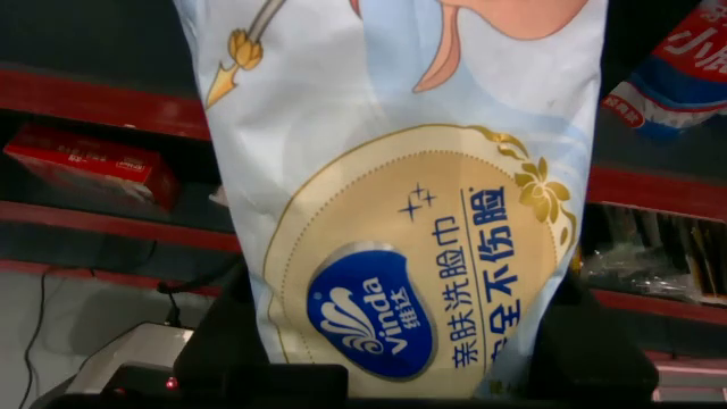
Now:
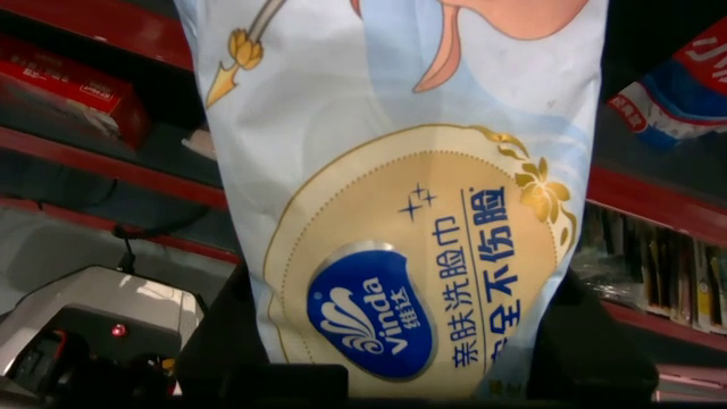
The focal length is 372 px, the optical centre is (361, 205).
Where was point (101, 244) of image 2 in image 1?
[149, 302]
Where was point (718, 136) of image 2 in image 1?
[724, 118]
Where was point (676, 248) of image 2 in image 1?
[722, 231]
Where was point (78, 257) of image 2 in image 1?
[130, 316]
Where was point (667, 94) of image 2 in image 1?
[656, 89]
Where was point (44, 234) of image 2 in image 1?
[98, 299]
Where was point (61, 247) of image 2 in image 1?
[114, 308]
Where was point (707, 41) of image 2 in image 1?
[681, 35]
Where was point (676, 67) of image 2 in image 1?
[658, 62]
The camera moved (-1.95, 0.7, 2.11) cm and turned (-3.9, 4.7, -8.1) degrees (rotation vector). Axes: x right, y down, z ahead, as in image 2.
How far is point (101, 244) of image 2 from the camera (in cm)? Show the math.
In image 1: (149, 302)
Lens distortion: small
With the camera's turn undone = (149, 302) rotated by (3.9, -4.7, 8.1) degrees = (99, 246)
Parallax in x = 99 - 101 = -2 px, too small to triangulate
Depth ≈ 104.5 cm
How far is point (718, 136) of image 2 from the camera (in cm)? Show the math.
In image 1: (724, 118)
Lens distortion: small
With the camera's turn undone = (724, 118) rotated by (3.9, -4.7, 8.1) degrees = (682, 146)
Parallax in x = 682 - 718 = -36 px
Pixels from centre = 682 - 361 = 321 px
Depth = (focal length · move right - pixels from centre · move ahead) / parallax = (372 · (-1.95) - 321 · 2.11) / (-36) = (-725.4 - 677.31) / (-36) = -1402.71 / (-36) = 39.0 cm
